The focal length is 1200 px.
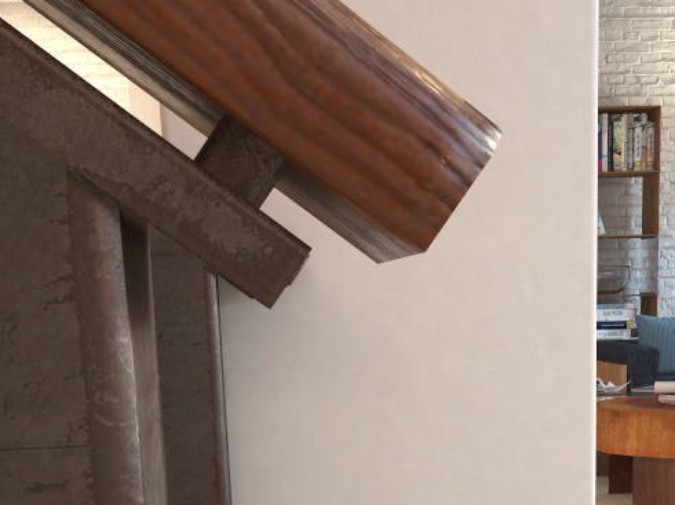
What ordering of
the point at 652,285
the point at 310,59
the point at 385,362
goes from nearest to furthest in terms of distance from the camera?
the point at 310,59 → the point at 385,362 → the point at 652,285

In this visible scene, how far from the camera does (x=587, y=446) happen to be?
130cm

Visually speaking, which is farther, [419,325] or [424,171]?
[419,325]

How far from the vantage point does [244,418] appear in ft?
4.19

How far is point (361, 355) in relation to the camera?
129 centimetres

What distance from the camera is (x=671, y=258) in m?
9.02

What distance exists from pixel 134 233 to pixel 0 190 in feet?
0.15

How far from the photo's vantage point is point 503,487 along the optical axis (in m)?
1.29

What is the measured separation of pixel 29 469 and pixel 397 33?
1.05m

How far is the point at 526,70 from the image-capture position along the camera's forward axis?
131 centimetres

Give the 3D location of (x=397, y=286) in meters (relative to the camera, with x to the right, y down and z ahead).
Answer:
(0.06, 0.04, 1.29)

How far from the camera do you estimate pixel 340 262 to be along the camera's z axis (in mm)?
1289

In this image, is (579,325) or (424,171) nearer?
(424,171)

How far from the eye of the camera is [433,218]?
29 centimetres

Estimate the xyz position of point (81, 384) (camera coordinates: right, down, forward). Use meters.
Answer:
(-0.06, 0.03, 0.29)

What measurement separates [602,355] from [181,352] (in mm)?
6713

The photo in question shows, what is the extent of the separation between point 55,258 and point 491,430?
41.2 inches

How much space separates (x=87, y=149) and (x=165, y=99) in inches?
3.1

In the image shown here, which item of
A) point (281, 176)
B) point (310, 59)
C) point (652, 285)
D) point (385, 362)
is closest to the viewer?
point (310, 59)

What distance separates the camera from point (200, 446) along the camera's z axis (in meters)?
1.18

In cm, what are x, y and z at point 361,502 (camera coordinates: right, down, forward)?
(2, 26, 128)

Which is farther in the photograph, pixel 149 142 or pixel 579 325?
pixel 579 325

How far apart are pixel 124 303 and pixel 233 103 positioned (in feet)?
0.17
